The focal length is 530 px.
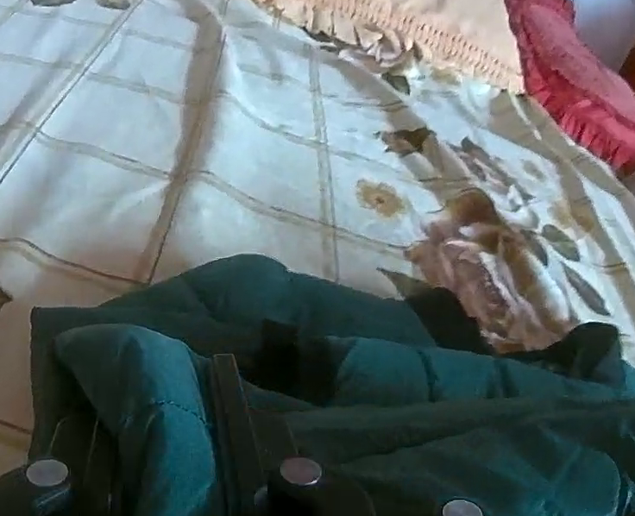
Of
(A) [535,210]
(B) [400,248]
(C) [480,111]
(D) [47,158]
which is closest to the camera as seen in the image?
(D) [47,158]

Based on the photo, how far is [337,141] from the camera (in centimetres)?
43.8

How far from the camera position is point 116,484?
0.077m

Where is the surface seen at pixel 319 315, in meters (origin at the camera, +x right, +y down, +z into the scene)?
(0.001, 0.027, 0.249)

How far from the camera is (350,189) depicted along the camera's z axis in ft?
1.310

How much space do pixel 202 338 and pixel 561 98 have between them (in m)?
0.843

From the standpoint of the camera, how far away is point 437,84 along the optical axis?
0.755 meters

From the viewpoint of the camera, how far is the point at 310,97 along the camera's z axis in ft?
1.560

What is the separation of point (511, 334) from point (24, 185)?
33.8cm

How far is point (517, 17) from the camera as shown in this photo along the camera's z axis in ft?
2.946

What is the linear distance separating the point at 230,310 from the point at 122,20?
38.1 centimetres

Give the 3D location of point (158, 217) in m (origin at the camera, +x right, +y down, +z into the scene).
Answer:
(-0.093, -0.024, 0.303)

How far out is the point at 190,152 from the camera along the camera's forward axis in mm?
352

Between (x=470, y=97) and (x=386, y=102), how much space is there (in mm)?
330

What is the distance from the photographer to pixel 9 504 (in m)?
0.062

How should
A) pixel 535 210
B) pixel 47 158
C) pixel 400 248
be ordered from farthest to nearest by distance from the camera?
1. pixel 535 210
2. pixel 400 248
3. pixel 47 158

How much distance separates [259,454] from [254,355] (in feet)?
0.421

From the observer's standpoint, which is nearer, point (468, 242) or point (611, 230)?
point (468, 242)

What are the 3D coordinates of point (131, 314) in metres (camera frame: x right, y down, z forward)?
(-0.073, 0.023, 0.201)

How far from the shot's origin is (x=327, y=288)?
26.5 cm

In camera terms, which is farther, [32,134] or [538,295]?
[538,295]

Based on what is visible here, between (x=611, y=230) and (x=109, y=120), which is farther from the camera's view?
(x=611, y=230)

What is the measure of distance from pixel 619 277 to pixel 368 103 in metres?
0.310
